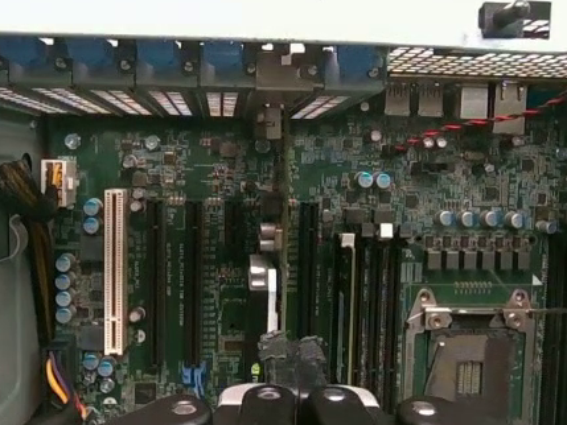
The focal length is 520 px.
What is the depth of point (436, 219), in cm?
28.8
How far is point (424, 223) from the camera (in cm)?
29.0
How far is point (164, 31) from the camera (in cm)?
12.9
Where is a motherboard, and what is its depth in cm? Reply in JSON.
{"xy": [373, 235], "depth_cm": 26.9}
